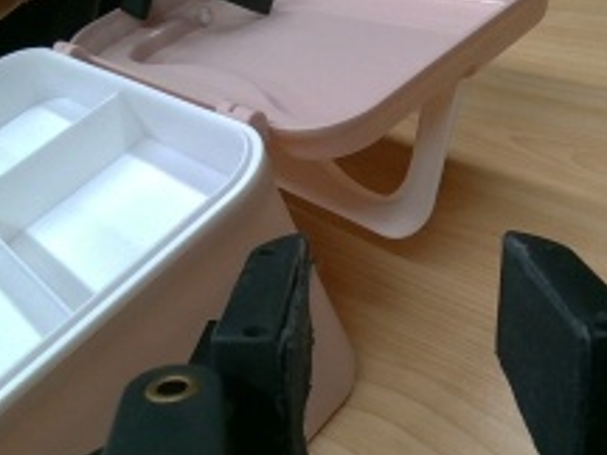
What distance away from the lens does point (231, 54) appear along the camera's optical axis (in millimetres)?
321

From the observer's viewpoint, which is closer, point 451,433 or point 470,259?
point 451,433

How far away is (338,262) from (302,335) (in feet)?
0.809

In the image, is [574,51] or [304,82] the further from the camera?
[574,51]

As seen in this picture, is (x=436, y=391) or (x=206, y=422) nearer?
(x=206, y=422)

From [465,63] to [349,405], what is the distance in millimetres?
154

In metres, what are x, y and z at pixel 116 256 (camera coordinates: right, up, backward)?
(-0.066, -0.011, -0.223)

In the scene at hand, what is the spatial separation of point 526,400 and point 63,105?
0.968 feet

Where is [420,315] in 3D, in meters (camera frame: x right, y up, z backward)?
(0.056, -0.042, -0.287)

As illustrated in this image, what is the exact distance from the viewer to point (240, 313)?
79mm

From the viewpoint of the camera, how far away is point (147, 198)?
0.242 metres

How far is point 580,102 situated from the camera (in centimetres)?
35.2

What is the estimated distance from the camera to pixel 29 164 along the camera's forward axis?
0.249 m

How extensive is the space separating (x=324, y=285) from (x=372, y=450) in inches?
3.84

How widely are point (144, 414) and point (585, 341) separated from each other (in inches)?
1.96

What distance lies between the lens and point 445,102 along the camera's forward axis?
0.251 meters

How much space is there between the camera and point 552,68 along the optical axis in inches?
15.11

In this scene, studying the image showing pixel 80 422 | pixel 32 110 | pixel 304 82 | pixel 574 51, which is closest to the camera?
pixel 80 422

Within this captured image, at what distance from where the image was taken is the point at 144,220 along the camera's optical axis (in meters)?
0.232

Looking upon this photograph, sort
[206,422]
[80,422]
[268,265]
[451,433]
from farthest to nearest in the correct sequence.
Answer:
1. [451,433]
2. [80,422]
3. [268,265]
4. [206,422]

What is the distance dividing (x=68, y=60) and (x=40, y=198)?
0.262 feet

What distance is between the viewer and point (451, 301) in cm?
28.6

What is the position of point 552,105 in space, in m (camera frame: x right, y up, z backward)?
(0.151, 0.074, -0.359)
